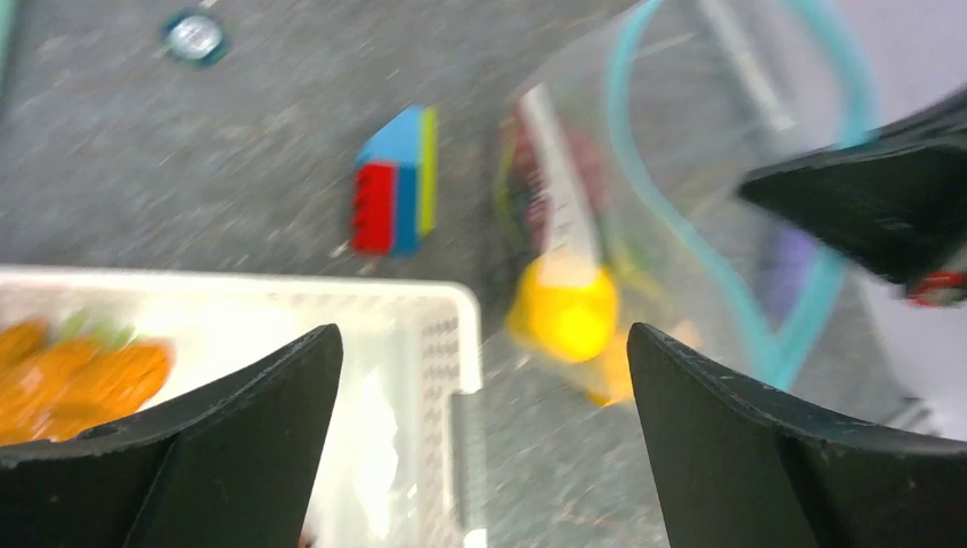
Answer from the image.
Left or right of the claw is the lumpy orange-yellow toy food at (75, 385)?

Pretty sure it's left.

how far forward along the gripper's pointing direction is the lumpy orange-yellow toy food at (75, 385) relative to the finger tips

1.1 inches or so.

